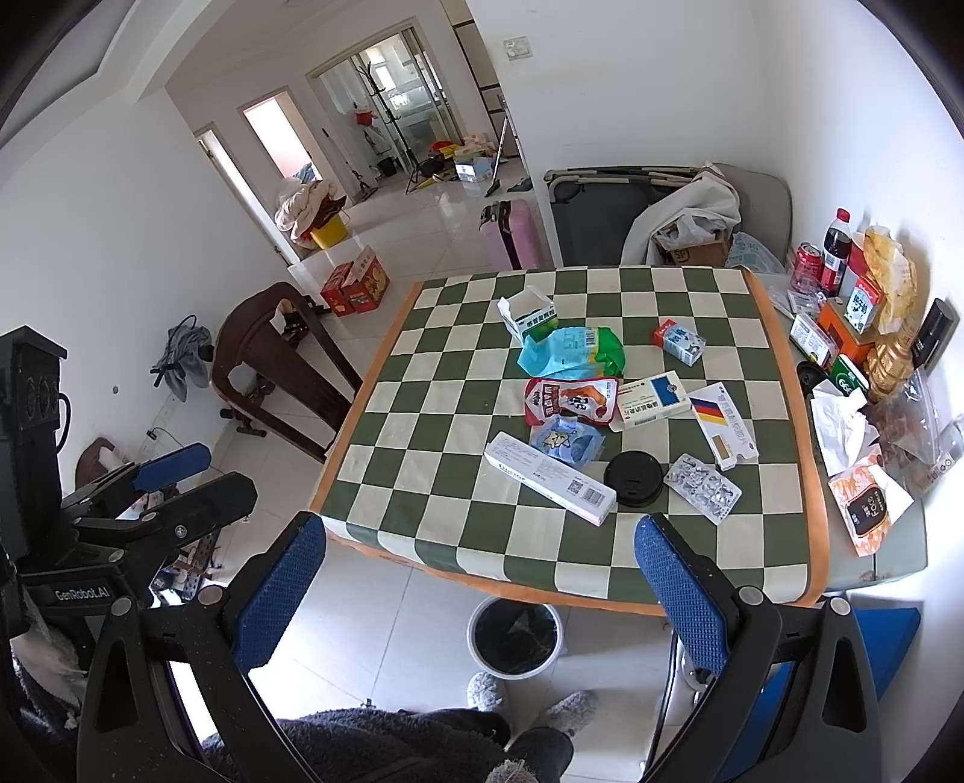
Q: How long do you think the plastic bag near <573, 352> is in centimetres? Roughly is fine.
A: 19 centimeters, roughly.
